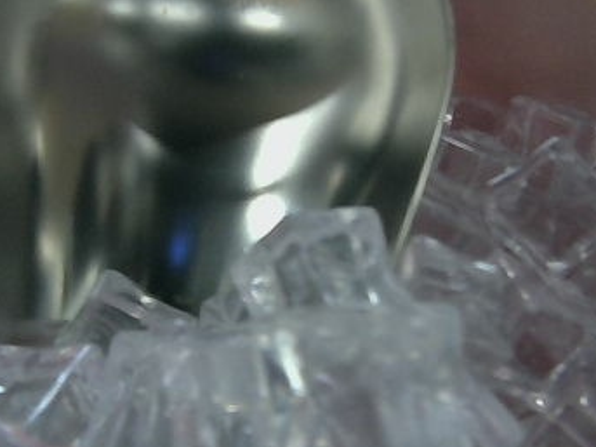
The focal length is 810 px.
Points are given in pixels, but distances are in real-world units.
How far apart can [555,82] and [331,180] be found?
7.7 centimetres

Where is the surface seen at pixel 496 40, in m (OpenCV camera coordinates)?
(0.055, -0.050, 0.227)

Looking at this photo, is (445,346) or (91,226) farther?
(91,226)

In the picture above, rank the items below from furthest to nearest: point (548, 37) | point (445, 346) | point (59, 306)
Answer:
point (548, 37) > point (59, 306) > point (445, 346)

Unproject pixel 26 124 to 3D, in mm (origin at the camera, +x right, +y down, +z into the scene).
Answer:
(-59, -22, 176)

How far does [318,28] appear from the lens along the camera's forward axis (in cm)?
17.7

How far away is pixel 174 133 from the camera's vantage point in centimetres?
18.2

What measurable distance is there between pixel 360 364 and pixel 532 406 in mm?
45

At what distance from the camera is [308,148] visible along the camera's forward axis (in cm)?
18.3

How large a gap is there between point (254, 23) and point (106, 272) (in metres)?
0.063

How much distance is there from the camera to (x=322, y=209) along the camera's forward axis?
0.178 metres

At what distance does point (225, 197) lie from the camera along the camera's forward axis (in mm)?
183

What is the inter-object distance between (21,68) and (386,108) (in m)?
0.080

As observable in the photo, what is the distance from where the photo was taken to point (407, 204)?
0.178 metres

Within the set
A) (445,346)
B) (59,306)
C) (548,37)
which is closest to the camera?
(445,346)

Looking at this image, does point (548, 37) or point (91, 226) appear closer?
point (91, 226)

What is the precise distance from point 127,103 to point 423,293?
0.079m

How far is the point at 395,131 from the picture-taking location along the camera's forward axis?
0.591ft

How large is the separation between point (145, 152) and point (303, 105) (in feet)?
0.122

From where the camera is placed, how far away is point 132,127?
7.14 inches

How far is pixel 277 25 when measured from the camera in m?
0.177

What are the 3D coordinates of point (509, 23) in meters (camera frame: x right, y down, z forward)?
(0.057, -0.054, 0.222)

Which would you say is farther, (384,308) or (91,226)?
(91,226)
